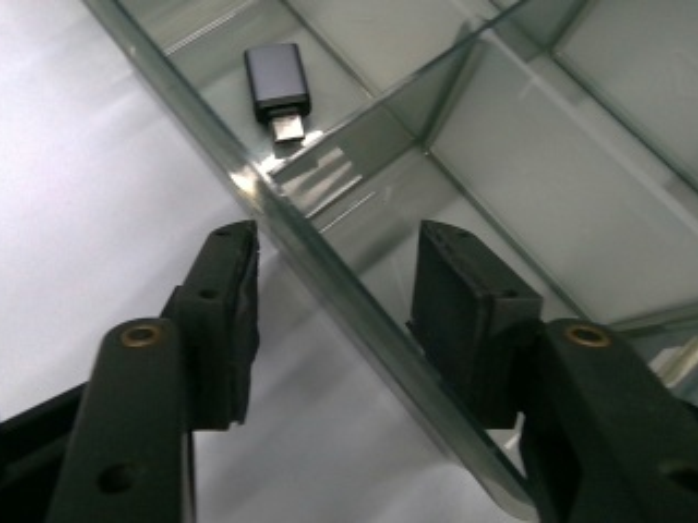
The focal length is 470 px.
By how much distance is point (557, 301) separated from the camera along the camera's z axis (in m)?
0.117

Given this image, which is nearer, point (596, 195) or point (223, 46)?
point (596, 195)

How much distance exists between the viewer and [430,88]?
0.300 ft

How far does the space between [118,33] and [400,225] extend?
0.239 feet

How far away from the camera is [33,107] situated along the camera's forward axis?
4.53 inches

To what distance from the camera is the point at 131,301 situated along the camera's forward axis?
10.5 cm

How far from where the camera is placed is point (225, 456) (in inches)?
3.88

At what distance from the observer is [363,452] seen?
0.103 metres

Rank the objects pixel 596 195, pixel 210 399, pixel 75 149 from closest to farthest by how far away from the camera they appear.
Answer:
1. pixel 210 399
2. pixel 596 195
3. pixel 75 149

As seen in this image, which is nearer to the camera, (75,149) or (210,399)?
(210,399)

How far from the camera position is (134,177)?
11.3cm

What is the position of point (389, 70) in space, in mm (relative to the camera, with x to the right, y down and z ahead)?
(10, -47, 117)

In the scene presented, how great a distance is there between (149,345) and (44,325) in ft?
0.229

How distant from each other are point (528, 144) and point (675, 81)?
0.051m

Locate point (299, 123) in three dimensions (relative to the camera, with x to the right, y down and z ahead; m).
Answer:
(-0.012, -0.035, 0.118)

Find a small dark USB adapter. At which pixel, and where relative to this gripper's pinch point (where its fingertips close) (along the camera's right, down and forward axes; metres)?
[275,86], offset (-0.018, -0.050, 0.002)

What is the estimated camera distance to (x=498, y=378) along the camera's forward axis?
0.213 feet
